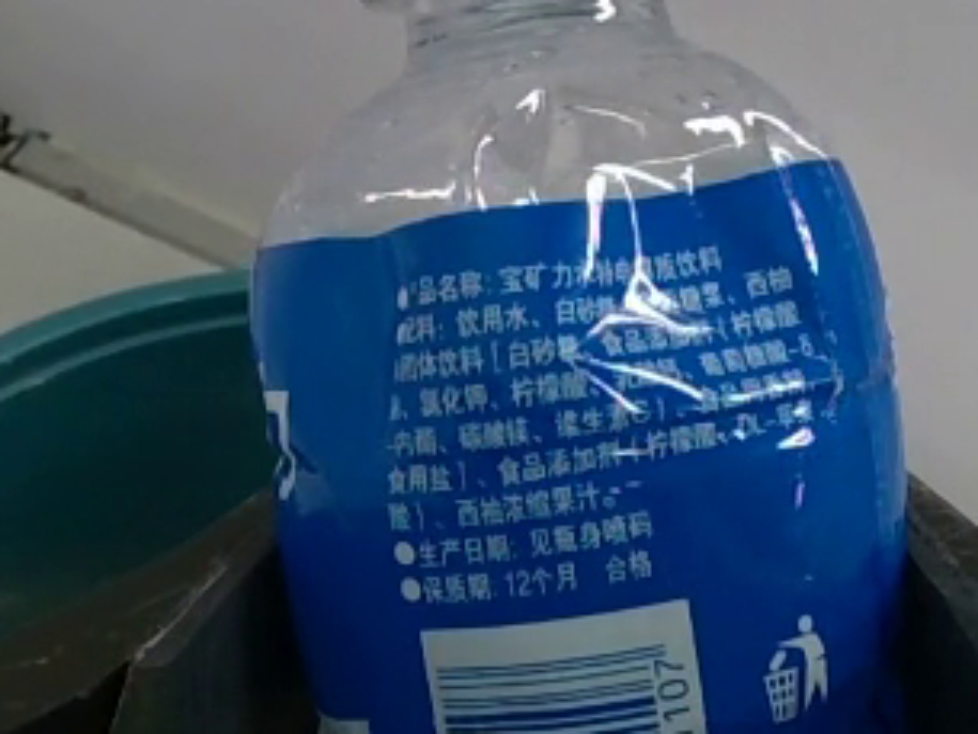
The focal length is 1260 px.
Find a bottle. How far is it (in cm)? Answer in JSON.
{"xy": [575, 350], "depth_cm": 9.5}
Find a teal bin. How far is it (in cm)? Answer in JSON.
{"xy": [62, 453], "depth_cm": 26.4}
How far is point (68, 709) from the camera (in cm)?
7.5
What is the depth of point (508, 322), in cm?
9.5
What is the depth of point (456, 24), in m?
0.113
